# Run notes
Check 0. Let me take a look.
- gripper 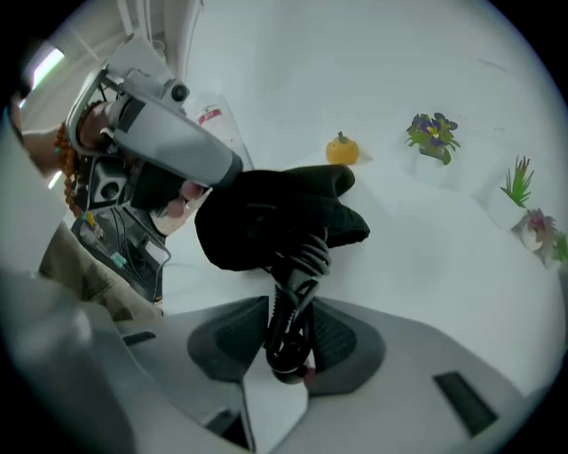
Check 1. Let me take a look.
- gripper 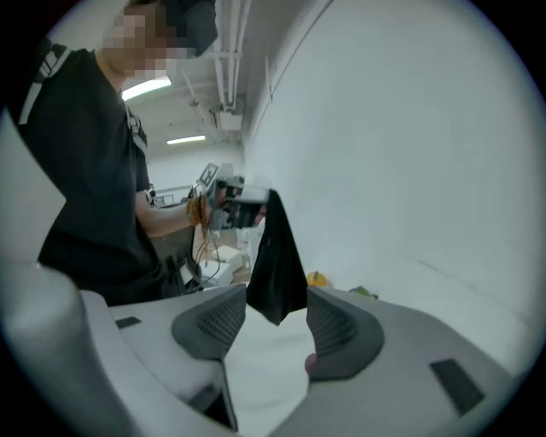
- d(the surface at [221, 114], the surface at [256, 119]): 117 centimetres
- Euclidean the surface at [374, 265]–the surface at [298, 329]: 34 centimetres
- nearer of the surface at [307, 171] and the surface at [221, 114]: the surface at [307, 171]
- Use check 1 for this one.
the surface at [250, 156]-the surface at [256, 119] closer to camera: the surface at [256, 119]
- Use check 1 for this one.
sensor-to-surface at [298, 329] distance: 37 centimetres
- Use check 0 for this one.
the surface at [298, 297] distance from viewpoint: 10 centimetres
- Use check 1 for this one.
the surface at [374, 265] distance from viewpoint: 33 centimetres
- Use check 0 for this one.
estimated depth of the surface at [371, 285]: 12 centimetres
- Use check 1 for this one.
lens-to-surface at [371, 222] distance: 34 centimetres
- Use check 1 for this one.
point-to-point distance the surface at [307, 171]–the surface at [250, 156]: 261 centimetres
